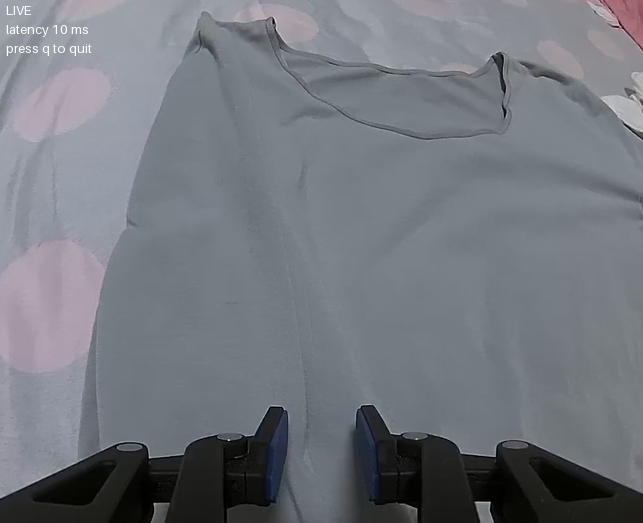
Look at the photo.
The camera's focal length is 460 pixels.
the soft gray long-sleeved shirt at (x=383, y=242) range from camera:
0.249 m.
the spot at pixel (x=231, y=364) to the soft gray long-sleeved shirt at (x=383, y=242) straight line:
0.108 m.
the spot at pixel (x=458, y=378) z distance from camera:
0.218 m.
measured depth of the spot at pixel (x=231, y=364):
0.192 m.
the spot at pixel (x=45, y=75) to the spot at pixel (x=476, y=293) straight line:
0.335 m.
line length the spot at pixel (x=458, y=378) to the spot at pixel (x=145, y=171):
0.200 m.
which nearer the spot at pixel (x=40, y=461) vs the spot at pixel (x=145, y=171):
The spot at pixel (x=40, y=461).
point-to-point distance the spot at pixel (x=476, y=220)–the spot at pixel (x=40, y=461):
0.273 m.
